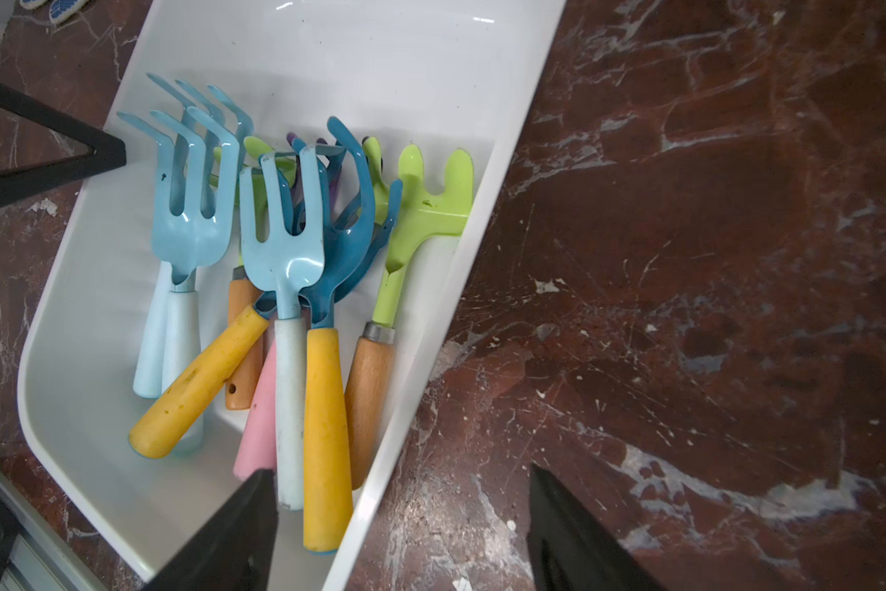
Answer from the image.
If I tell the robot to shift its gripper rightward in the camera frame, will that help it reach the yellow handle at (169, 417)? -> no
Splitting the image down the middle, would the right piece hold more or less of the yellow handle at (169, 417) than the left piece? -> less
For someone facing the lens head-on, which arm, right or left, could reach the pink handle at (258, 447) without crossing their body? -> right
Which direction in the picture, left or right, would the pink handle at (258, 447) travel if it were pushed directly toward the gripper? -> right
